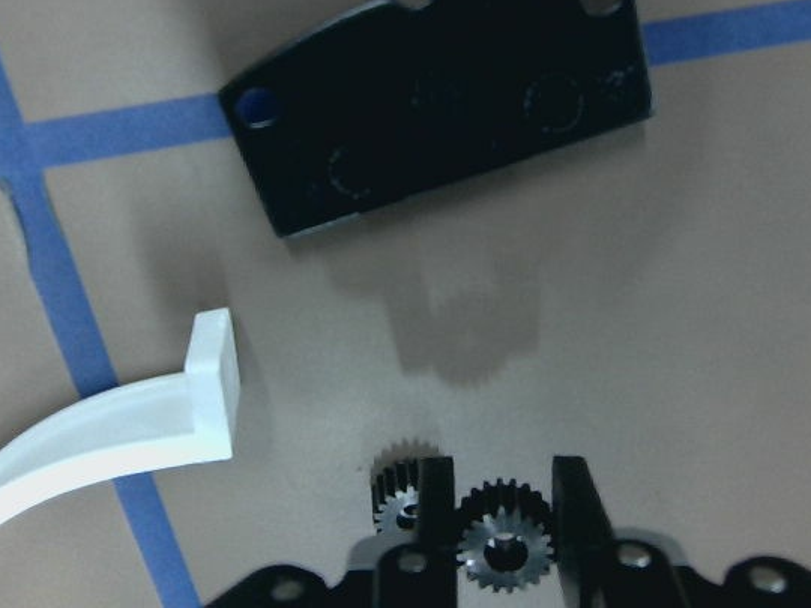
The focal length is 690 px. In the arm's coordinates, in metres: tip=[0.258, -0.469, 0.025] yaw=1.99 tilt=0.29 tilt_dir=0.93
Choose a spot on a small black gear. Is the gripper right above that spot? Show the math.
Small black gear: pixel (506, 554)
Spot straight below the gripper: (502, 499)
Offset right in the picture ≈ -0.002 m
Offset up in the picture ≈ -0.005 m
Picture right, in the arm's axes = (cos(yaw), sin(yaw)) = (cos(1.99), sin(1.99)) = (-0.407, 0.913)
Picture up, in the arm's axes = (-sin(yaw), cos(yaw)) = (-0.913, -0.407)
Move = offset right · picture right + offset up · picture up = -0.002 · (-0.407, 0.913) + (-0.005) · (-0.913, -0.407) = (0.005, 0.000) m
Goal = tip + move = (0.258, -0.469) + (0.005, 0.000) = (0.263, -0.469) m
Distance to move = √(0.005² + 0.000²) = 0.005 m
Lined up (within 0.02 m)? 0.005 < 0.02, so yes
